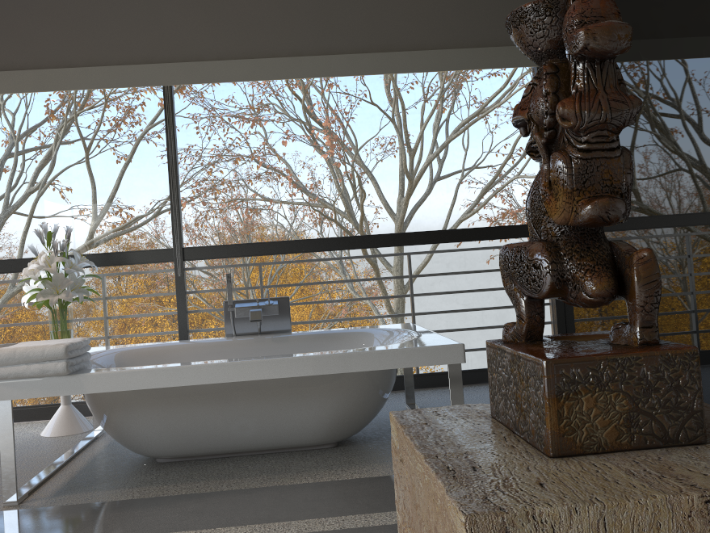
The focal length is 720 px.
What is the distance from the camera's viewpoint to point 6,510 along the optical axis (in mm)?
2812

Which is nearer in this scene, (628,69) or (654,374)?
(654,374)

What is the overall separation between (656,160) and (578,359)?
11.3 ft

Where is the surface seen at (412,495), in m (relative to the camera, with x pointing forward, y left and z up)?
(0.62, -0.05, -0.20)

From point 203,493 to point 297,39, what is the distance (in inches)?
126

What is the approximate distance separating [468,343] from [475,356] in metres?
0.13

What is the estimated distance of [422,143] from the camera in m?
17.7

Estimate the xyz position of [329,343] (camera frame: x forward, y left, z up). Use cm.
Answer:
(411, 15, -44)

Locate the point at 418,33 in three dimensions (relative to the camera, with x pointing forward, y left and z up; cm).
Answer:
(495, -44, 162)

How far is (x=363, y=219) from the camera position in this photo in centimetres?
1768

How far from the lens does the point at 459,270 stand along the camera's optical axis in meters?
6.78

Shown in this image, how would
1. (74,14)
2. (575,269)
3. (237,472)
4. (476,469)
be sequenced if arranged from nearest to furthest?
(476,469) < (575,269) < (237,472) < (74,14)

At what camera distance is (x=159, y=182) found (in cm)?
671

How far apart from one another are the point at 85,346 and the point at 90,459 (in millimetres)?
776

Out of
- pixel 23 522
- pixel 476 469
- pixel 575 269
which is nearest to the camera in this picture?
pixel 476 469

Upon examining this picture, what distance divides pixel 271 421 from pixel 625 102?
2.90 meters

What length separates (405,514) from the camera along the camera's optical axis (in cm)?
67

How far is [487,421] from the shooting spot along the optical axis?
668 mm

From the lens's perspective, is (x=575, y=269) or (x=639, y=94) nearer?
(x=575, y=269)

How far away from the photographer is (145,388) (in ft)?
9.60

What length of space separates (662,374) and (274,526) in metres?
2.13

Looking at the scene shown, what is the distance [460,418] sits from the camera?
69 cm

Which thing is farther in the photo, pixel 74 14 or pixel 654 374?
pixel 74 14
